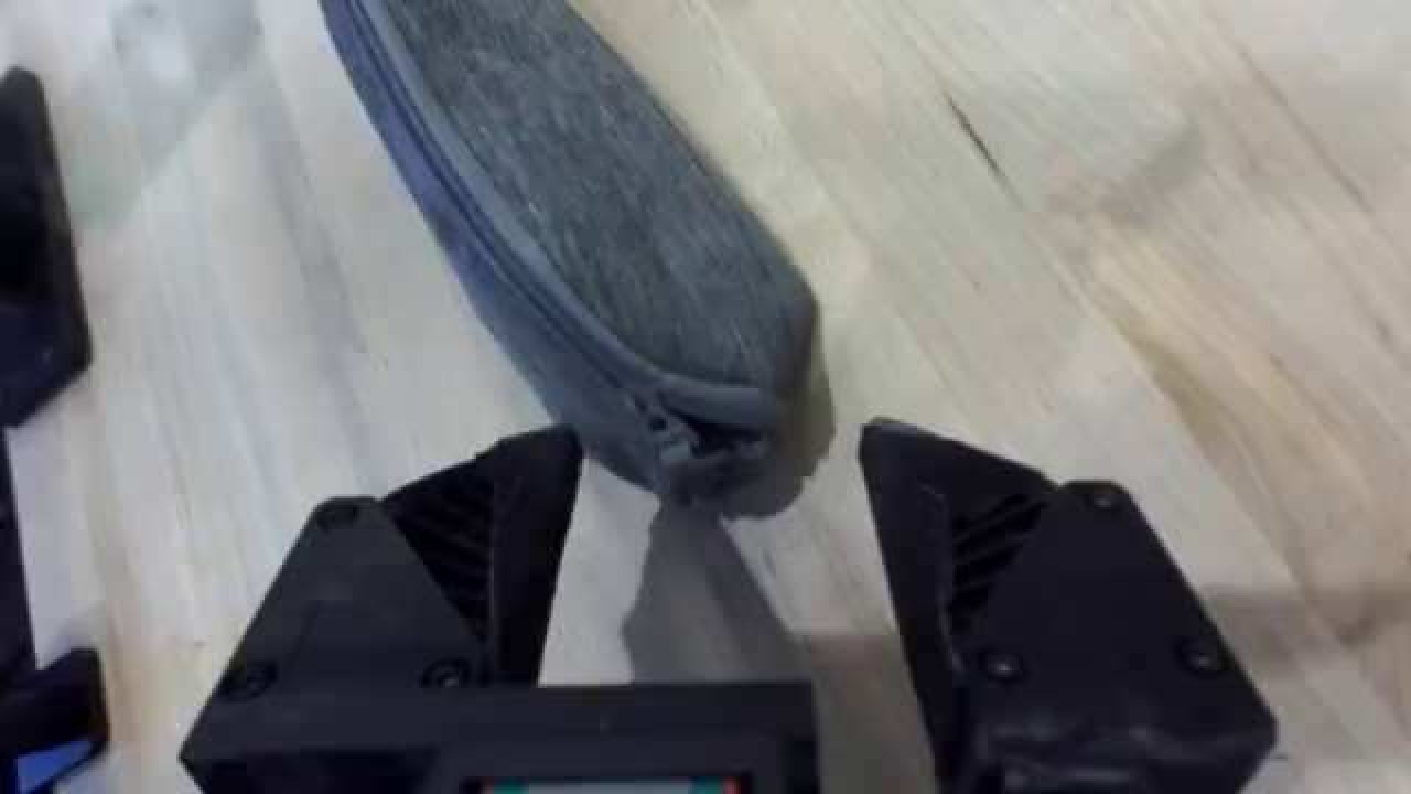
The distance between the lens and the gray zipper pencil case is 19.3 centimetres.
